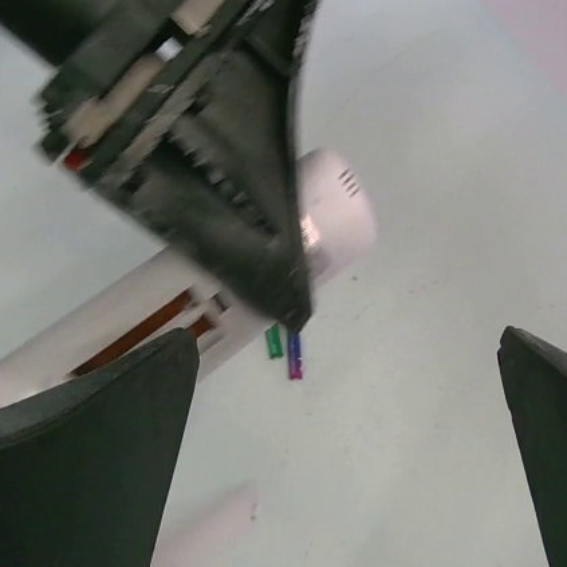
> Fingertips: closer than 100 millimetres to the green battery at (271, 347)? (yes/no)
No.
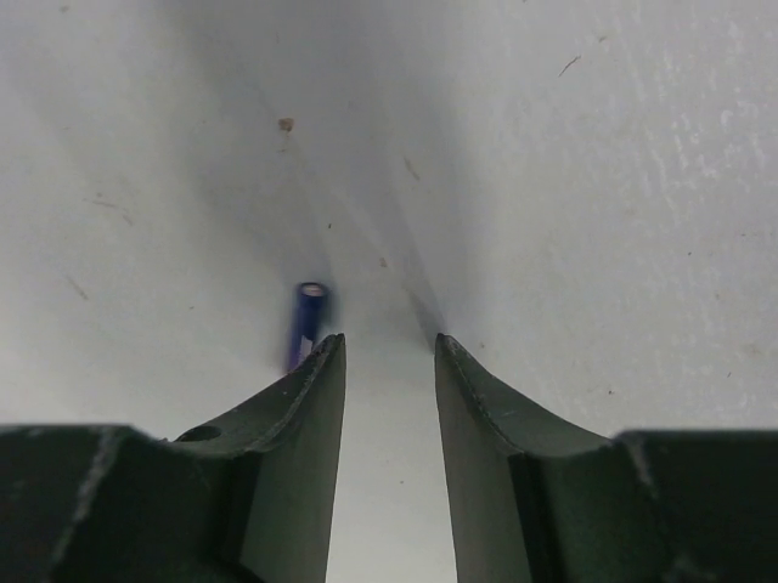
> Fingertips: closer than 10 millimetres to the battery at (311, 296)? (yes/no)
No.
